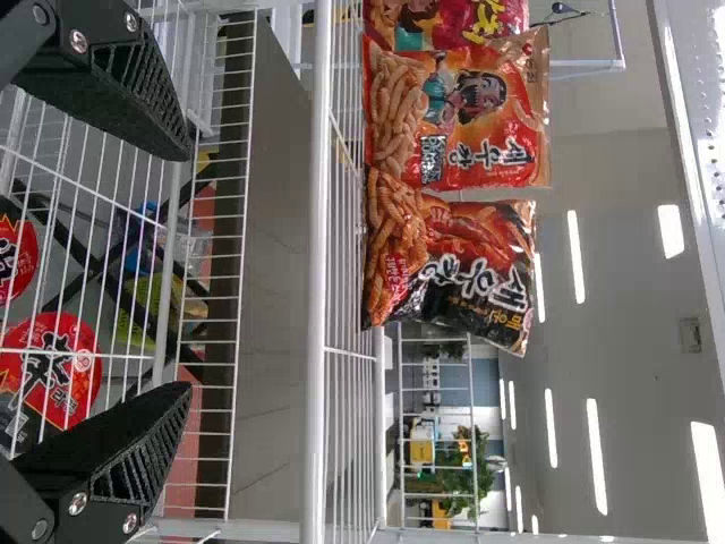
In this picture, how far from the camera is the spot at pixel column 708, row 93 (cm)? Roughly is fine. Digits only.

51

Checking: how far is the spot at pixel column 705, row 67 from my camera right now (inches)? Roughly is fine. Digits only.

21

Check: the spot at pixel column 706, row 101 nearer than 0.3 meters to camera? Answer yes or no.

No

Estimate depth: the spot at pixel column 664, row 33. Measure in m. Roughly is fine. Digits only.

0.53

